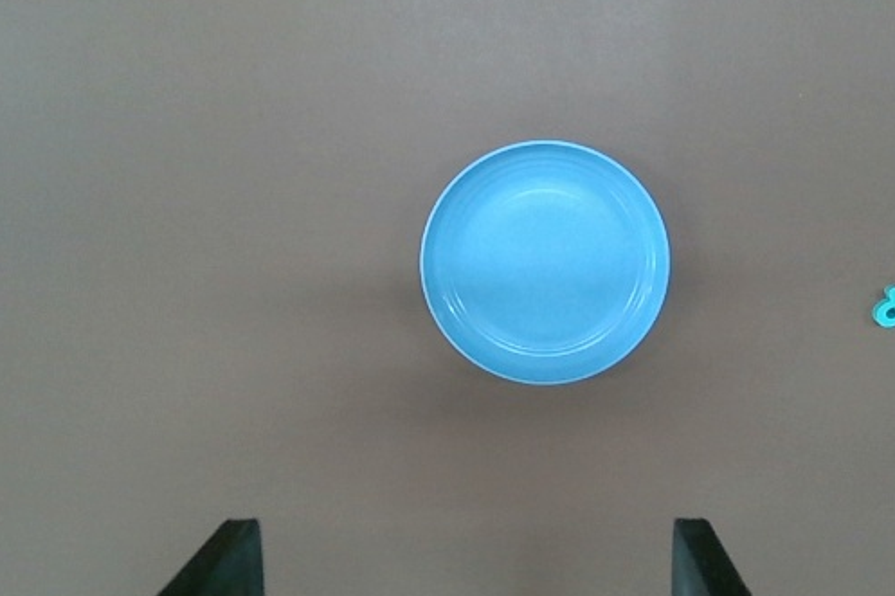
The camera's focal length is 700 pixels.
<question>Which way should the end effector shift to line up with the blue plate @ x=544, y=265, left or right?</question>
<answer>right</answer>
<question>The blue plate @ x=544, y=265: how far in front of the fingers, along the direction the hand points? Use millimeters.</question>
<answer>407mm</answer>
